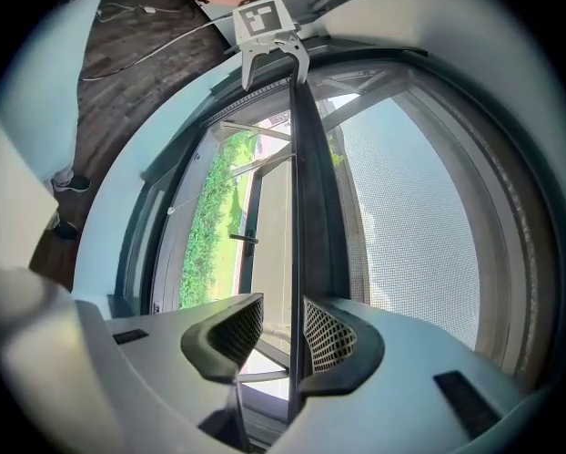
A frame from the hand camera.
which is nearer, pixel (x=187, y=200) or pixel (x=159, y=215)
pixel (x=159, y=215)
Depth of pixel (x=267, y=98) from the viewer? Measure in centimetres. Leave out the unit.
35.3
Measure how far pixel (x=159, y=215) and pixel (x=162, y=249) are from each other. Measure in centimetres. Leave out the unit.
9.4
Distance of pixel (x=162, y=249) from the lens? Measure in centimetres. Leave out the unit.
28.1
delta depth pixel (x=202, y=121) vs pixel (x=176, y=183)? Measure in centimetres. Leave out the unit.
9.1
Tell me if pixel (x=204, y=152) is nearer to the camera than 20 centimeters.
no
